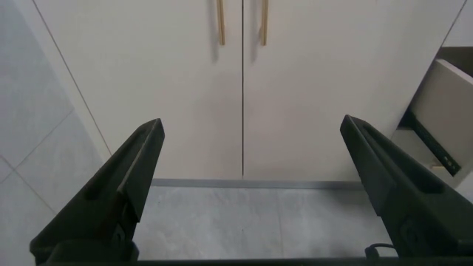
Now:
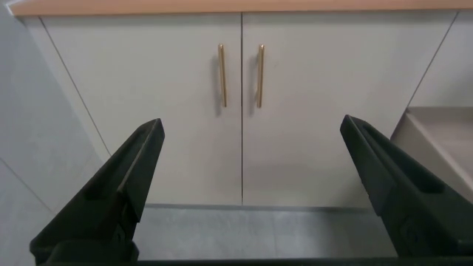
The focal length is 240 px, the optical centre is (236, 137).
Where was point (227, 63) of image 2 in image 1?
out of view
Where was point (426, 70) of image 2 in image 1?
out of view
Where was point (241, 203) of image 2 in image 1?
[241, 177]
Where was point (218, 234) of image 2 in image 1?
[215, 214]
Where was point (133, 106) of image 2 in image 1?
[115, 48]
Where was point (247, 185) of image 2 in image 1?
[248, 155]
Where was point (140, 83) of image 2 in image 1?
[123, 16]
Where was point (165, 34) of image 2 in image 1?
out of view
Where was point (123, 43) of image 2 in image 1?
out of view
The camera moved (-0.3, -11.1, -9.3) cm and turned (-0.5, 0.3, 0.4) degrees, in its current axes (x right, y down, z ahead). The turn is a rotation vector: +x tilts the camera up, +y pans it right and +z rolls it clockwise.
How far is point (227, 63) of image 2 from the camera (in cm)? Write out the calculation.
Match in image 1: out of view, so can't triangulate
Estimated depth ~ 50.5 cm
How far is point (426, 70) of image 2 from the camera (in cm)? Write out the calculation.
Match in image 1: out of view, so can't triangulate
Estimated depth ~ 50.0 cm
